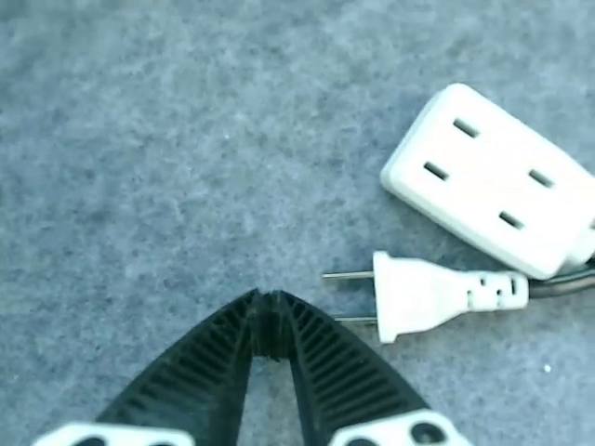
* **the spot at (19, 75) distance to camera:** 123 mm
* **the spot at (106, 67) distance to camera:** 121 mm
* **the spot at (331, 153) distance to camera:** 119 mm
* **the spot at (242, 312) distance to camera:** 110 mm
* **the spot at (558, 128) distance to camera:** 116 mm
